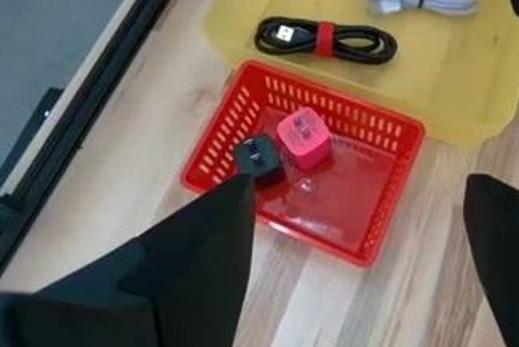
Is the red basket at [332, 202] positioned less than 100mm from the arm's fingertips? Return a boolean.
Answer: False
